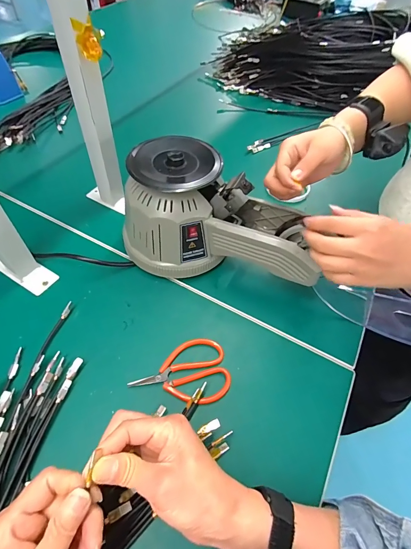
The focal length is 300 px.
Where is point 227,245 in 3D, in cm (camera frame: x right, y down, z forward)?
(2.8, -3.7, 39.7)

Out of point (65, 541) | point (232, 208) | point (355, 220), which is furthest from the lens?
point (232, 208)

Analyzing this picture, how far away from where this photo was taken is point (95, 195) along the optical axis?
544 mm

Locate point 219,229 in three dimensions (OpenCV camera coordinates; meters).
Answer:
(0.017, -0.057, 0.382)

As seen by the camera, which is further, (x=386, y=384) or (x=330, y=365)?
(x=386, y=384)

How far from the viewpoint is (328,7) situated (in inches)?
50.63

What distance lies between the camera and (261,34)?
0.99 meters

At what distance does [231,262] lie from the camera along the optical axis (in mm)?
467

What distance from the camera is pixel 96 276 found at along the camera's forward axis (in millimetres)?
442

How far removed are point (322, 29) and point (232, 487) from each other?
1157 mm

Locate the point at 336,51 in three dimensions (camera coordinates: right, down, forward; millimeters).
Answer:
(325, -551, 751)

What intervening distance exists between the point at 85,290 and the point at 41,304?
2.29 inches

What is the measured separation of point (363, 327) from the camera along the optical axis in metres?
0.41

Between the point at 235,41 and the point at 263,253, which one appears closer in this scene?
the point at 263,253

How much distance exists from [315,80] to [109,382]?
2.826 feet

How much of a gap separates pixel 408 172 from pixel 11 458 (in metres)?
0.62

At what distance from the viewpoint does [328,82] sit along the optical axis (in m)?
0.78

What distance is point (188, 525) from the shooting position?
20.5 cm

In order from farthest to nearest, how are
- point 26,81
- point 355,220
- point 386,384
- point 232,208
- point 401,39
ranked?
point 26,81
point 386,384
point 401,39
point 232,208
point 355,220

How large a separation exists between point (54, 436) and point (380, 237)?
1.242 ft

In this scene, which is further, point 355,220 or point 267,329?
point 267,329

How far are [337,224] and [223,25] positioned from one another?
134.2 cm

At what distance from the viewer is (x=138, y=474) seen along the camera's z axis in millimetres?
217
